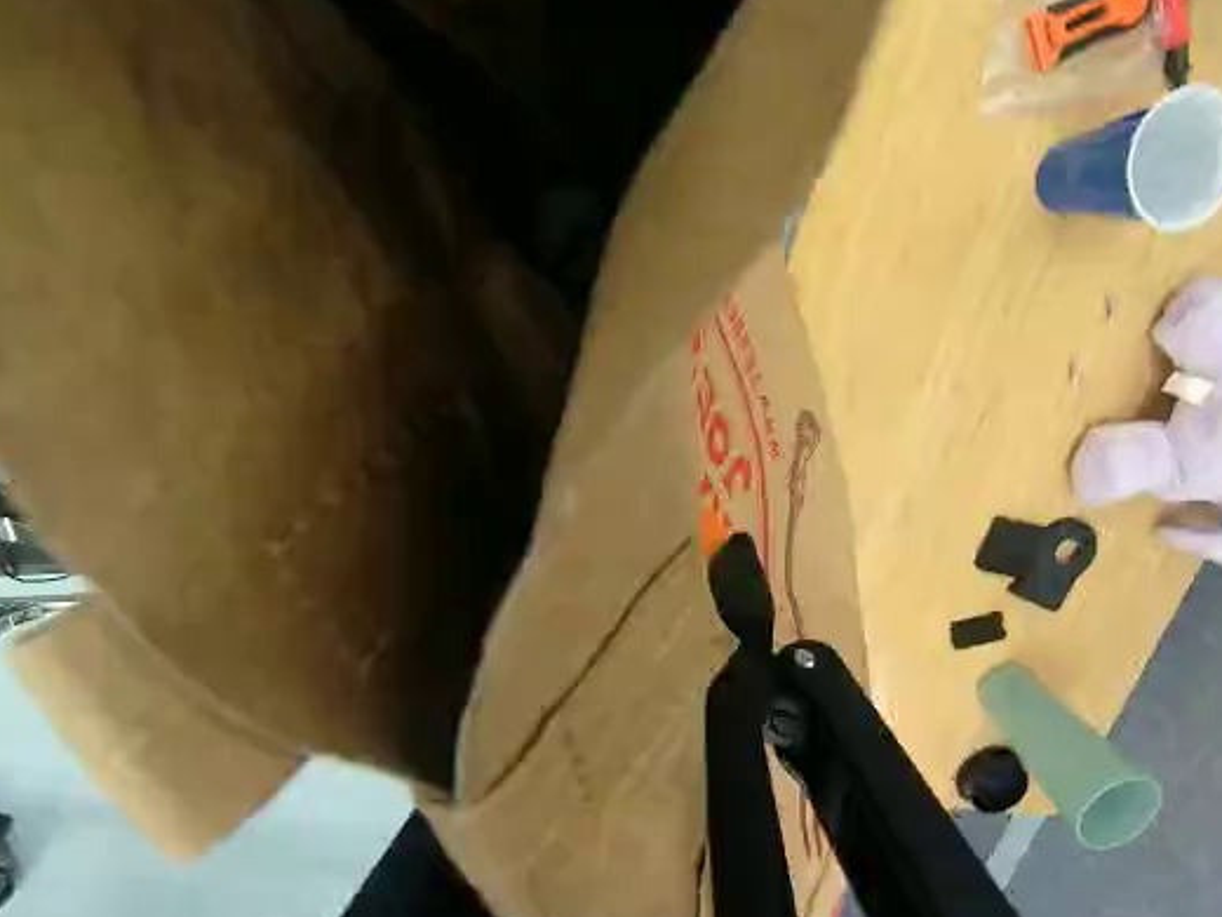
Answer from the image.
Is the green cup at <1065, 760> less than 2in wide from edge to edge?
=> Nope.
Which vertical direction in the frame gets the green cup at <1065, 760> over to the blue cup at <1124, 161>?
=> up
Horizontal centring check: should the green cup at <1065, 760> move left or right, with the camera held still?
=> left
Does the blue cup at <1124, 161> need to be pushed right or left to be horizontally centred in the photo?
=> left
